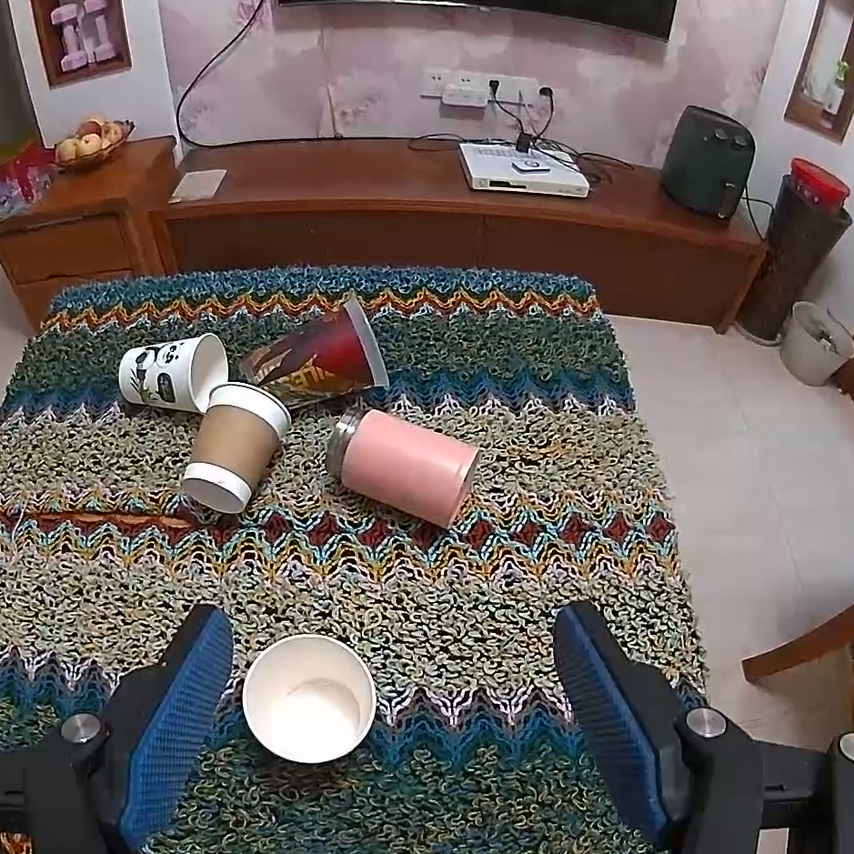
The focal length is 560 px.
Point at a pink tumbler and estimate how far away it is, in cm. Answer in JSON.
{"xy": [388, 459], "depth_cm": 40.6}
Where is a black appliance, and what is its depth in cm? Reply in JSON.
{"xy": [712, 152], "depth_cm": 120.0}
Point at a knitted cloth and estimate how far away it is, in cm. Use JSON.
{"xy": [469, 833], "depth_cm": 30.9}
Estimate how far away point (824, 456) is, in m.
1.344
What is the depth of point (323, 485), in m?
0.460
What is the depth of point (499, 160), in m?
1.353
